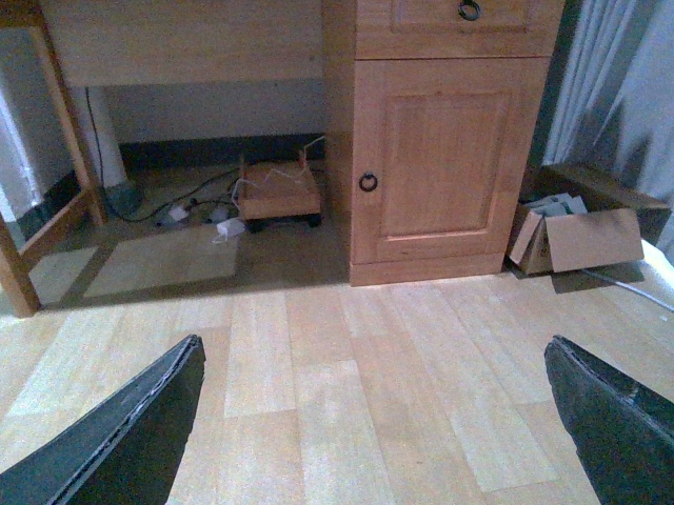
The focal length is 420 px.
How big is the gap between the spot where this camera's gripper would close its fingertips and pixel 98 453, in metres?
0.058

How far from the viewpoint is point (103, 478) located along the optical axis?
0.212ft

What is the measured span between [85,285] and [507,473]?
1058 millimetres

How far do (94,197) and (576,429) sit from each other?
1482mm

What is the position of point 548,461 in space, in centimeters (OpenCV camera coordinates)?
(32.9, 31.9, 64.9)

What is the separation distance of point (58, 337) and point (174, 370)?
1026 millimetres

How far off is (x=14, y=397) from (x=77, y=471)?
92.8 centimetres

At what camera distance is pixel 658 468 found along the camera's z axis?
70 millimetres

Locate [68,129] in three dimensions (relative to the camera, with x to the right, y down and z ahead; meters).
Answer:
(-0.761, -0.363, 1.178)

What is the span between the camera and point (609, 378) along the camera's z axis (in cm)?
8.2

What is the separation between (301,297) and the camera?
3.353ft

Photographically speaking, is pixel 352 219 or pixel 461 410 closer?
pixel 461 410

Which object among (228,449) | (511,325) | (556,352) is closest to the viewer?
(556,352)

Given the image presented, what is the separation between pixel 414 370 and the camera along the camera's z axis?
815 mm

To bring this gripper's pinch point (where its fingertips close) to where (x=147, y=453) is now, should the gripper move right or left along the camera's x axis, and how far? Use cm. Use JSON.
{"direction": "left", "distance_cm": 4.3}

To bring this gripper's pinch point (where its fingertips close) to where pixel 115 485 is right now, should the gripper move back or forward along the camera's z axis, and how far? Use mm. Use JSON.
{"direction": "back", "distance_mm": 33}

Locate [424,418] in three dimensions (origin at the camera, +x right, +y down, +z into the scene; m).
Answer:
(0.152, 0.279, 0.725)

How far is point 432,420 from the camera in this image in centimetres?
71.9

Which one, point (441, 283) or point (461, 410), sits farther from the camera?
point (441, 283)

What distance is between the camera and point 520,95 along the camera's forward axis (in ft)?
2.865

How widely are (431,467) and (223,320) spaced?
542 mm

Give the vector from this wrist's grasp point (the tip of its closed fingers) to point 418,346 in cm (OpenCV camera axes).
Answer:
(16.1, 16.3, 77.1)

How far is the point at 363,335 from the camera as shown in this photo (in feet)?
2.968

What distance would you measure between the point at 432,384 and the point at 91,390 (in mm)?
639

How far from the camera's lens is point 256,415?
73.1cm

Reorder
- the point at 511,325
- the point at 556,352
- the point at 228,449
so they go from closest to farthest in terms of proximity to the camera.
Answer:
the point at 556,352 < the point at 228,449 < the point at 511,325

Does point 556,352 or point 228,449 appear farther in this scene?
point 228,449
